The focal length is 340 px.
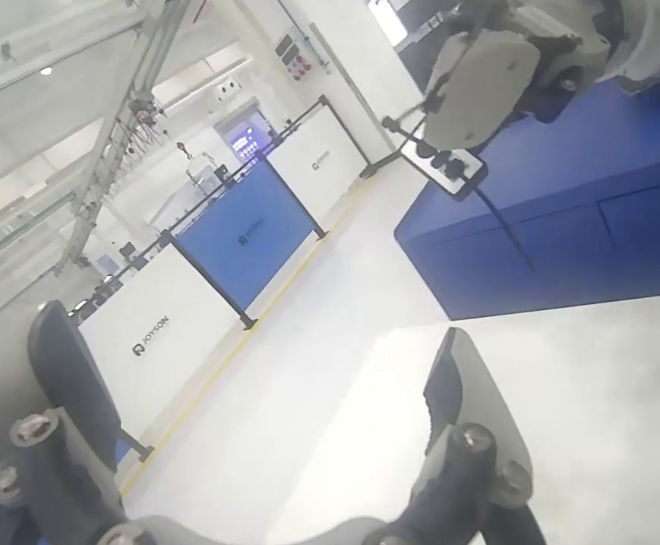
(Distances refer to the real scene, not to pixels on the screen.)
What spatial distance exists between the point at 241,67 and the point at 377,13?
66.02 inches

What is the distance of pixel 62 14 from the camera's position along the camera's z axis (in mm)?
3007

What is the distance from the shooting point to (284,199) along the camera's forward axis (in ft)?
10.55

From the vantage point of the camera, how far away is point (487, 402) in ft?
0.31

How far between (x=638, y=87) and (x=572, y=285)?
0.862 ft

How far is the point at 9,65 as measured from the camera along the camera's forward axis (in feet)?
9.12

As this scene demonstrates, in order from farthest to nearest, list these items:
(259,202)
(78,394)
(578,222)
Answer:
(259,202) → (578,222) → (78,394)

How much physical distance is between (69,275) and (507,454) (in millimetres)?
4671

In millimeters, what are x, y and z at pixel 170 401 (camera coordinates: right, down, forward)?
(-1209, 978, 2279)

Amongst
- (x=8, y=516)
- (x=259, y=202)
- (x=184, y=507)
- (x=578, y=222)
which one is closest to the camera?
(x=8, y=516)

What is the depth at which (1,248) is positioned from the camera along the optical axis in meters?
3.23

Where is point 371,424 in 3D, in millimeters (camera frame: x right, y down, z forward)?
(62, 254, 561)

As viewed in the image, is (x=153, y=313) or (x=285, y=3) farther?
(x=285, y=3)

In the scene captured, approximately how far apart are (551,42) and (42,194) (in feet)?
16.19

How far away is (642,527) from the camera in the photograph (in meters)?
0.33

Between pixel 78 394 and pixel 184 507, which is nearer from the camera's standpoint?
pixel 78 394

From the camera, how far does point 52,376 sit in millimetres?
68

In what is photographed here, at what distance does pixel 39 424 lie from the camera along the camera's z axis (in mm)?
58

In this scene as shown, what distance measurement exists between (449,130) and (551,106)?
2.39 inches

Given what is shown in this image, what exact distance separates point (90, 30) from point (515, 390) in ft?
14.90

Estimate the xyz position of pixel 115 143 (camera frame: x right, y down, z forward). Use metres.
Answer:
(-2.436, -1.454, 3.597)

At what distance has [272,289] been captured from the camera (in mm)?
3055
